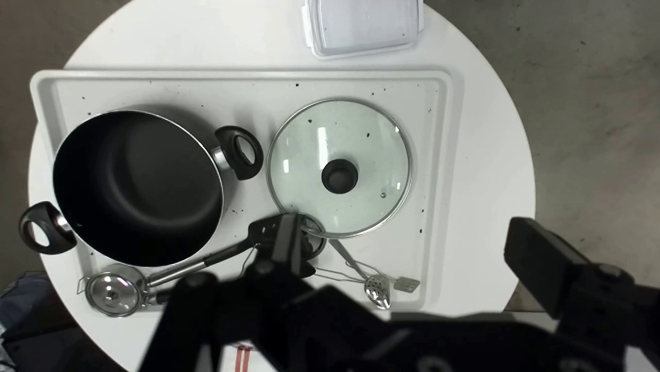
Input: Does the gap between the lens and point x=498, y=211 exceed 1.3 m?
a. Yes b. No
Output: b
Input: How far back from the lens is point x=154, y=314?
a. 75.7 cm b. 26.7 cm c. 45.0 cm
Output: a
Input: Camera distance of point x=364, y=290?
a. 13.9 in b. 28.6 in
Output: b
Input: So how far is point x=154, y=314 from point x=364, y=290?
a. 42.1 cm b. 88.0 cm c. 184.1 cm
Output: a
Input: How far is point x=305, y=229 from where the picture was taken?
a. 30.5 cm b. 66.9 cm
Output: b
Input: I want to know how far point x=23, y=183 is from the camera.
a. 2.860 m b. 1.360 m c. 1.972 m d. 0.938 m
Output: b
